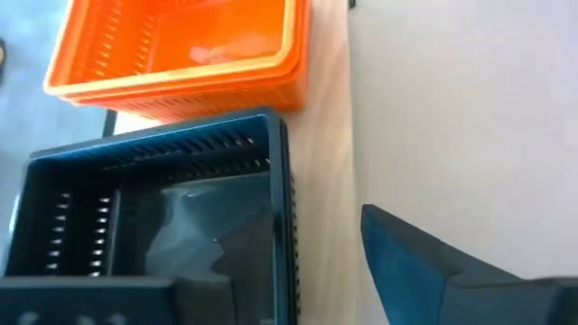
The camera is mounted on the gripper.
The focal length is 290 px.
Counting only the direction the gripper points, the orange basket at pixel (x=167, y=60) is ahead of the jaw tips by 6.5 inches.
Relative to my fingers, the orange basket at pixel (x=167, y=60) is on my left.
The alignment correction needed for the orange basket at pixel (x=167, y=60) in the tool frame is 4.6 inches left and 2.2 inches up.
